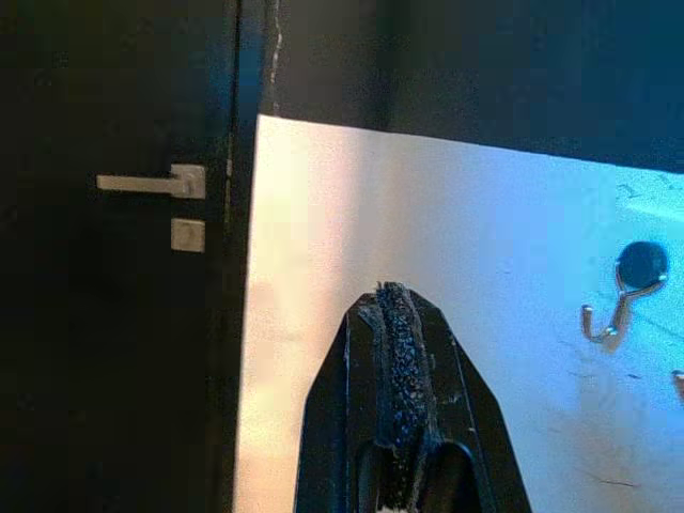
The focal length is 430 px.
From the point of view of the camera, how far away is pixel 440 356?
82 millimetres

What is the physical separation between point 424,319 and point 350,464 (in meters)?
0.04

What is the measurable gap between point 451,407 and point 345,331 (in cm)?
2.6

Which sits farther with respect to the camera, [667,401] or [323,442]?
[667,401]

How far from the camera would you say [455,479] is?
0.223 feet

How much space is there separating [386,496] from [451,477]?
0.01 metres

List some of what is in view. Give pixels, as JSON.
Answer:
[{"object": "dark door", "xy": [118, 266]}]

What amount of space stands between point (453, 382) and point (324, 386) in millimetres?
24

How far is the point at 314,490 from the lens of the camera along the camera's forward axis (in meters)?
0.07

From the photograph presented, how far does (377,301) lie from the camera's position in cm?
9.5

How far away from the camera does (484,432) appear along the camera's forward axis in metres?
0.07

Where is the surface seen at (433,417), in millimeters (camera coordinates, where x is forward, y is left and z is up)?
(72, -15, -28)

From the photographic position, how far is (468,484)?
0.07 metres

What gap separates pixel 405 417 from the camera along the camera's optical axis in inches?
2.83

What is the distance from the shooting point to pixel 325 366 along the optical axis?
0.279 ft

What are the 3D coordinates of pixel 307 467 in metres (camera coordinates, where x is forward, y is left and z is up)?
(0.068, 0.006, -0.034)

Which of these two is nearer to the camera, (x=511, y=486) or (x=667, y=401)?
(x=511, y=486)

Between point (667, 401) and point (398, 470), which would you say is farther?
point (667, 401)
